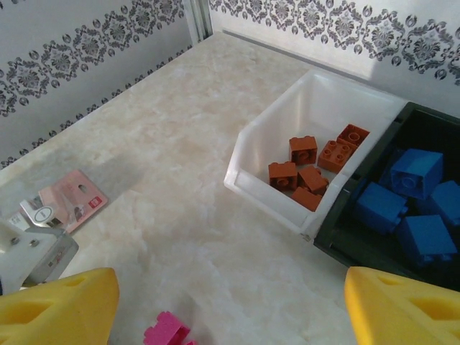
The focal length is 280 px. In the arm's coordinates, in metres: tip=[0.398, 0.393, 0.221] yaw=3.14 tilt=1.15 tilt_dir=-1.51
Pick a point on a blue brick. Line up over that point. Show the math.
Blue brick: pixel (424, 237)
Going straight down, the gripper lands: below the picture
Offset right in the picture ≈ 0.156 m
Offset up in the picture ≈ 0.088 m
Picture right, in the arm's axes = (cos(yaw), sin(yaw)) = (cos(3.14), sin(3.14)) = (-1.000, 0.002)
Picture up, in the arm's axes = (-sin(yaw), cos(yaw)) = (-0.002, -1.000)
Move = offset right · picture right + offset up · picture up = 0.156 · (-1.000, 0.002) + 0.088 · (-0.002, -1.000) = (-0.156, -0.088) m
Goal = tip + move = (0.398, 0.393) + (-0.156, -0.088) = (0.242, 0.305) m
Length of the move = √((-0.156)² + (-0.088)²) = 0.179 m
Lined up already (within 0.02 m)? 0.179 ≥ 0.02, so no
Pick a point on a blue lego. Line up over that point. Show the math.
Blue lego: pixel (379, 208)
Going straight down, the gripper lands: below the picture
Offset right in the picture ≈ 0.126 m
Offset up in the picture ≈ 0.121 m
Picture right, in the arm's axes = (cos(yaw), sin(yaw)) = (cos(3.14), sin(3.14)) = (-1.000, 0.002)
Picture up, in the arm's axes = (-sin(yaw), cos(yaw)) = (-0.002, -1.000)
Move = offset right · picture right + offset up · picture up = 0.126 · (-1.000, 0.002) + 0.121 · (-0.002, -1.000) = (-0.126, -0.121) m
Goal = tip + move = (0.398, 0.393) + (-0.126, -0.121) = (0.272, 0.272) m
Length of the move = √((-0.126)² + (-0.121)²) = 0.175 m
Lined up already (within 0.02 m)? 0.175 ≥ 0.02, so no
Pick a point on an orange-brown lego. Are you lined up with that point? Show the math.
Orange-brown lego: pixel (302, 147)
Going straight down, the gripper lands: below the picture
Offset right in the picture ≈ 0.066 m
Offset up in the picture ≈ 0.213 m
Picture right, in the arm's axes = (cos(yaw), sin(yaw)) = (cos(3.14), sin(3.14)) = (-1.000, 0.002)
Picture up, in the arm's axes = (-sin(yaw), cos(yaw)) = (-0.002, -1.000)
Move = offset right · picture right + offset up · picture up = 0.066 · (-1.000, 0.002) + 0.213 · (-0.002, -1.000) = (-0.066, -0.213) m
Goal = tip + move = (0.398, 0.393) + (-0.066, -0.213) = (0.332, 0.180) m
Length of the move = √((-0.066)² + (-0.213)²) = 0.223 m
Lined up (within 0.02 m)? 0.223 ≥ 0.02, so no
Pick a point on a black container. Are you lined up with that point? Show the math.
Black container: pixel (420, 127)
Going straight down, the gripper lands: below the picture
Offset right in the picture ≈ 0.187 m
Offset up in the picture ≈ 0.197 m
Picture right, in the arm's axes = (cos(yaw), sin(yaw)) = (cos(3.14), sin(3.14)) = (-1.000, 0.002)
Picture up, in the arm's axes = (-sin(yaw), cos(yaw)) = (-0.002, -1.000)
Move = offset right · picture right + offset up · picture up = 0.187 · (-1.000, 0.002) + 0.197 · (-0.002, -1.000) = (-0.187, -0.197) m
Goal = tip + move = (0.398, 0.393) + (-0.187, -0.197) = (0.211, 0.196) m
Length of the move = √((-0.187)² + (-0.197)²) = 0.272 m
Lined up (within 0.02 m)? 0.272 ≥ 0.02, so no
